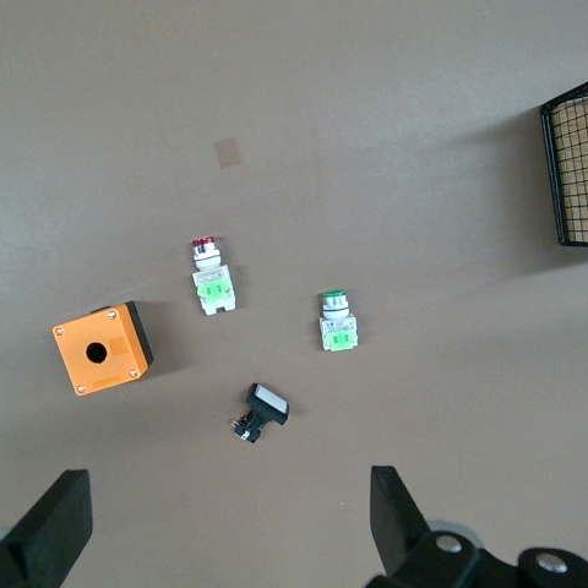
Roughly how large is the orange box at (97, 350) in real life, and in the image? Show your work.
Actual size ≈ 8.7 cm
Endpoints: (64, 362), (145, 334)
Size in pixels = sqrt((145 - 64)^2 + (362 - 334)^2) = 86 px
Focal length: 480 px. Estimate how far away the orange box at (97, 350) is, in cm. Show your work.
Depth = focal length * actual size / size in pixels = 480 * 8.7 / 86 = 48.6 cm
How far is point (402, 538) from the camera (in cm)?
11.5
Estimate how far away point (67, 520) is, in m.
0.132
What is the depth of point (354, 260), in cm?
53.3
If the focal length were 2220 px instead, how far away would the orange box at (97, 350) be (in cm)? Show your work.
Depth = focal length * actual size / size in pixels = 2220 * 8.7 / 86 = 224.6 cm
